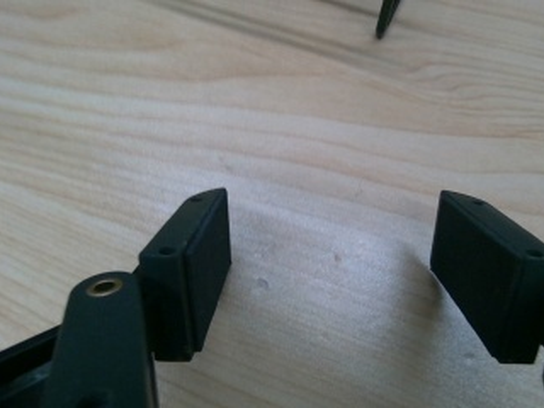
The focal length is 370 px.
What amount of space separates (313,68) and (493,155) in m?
0.076

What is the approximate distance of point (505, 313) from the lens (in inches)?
2.57

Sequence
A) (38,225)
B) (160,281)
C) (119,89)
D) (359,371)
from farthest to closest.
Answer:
(119,89)
(38,225)
(359,371)
(160,281)

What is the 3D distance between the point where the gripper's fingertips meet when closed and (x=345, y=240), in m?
0.007

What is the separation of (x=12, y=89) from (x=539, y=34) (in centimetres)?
22.3

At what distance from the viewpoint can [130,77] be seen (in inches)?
5.83

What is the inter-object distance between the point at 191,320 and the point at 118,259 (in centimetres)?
4.9

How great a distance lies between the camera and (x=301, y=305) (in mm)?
102

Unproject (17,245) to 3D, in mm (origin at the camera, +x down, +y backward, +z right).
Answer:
(12, -114, -74)

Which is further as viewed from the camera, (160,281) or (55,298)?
(55,298)

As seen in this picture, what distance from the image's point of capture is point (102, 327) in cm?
5.7

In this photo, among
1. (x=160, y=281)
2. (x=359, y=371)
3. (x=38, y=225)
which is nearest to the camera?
(x=160, y=281)

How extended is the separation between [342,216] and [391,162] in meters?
0.028

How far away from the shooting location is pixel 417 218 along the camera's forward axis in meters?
0.114

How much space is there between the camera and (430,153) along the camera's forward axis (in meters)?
0.126

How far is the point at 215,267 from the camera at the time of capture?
83 millimetres

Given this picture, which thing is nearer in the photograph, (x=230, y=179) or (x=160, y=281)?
(x=160, y=281)

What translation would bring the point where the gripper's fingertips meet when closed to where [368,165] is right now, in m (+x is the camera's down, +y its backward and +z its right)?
(-0.020, -0.013, 0.015)

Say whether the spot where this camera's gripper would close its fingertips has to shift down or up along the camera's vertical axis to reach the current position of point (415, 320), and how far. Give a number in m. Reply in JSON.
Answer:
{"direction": "down", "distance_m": 0.026}

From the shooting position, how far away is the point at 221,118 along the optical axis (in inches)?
5.38

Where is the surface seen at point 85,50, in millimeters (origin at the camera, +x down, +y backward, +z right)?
(-63, -156, -75)

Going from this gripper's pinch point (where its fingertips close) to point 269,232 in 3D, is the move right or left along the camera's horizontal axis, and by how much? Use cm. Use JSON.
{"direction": "left", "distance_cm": 1.9}

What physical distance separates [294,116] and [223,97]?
28 millimetres

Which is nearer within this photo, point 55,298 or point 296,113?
point 55,298

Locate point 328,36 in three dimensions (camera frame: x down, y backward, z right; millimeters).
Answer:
(-73, -158, 25)

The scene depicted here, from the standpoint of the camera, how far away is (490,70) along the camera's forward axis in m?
0.147
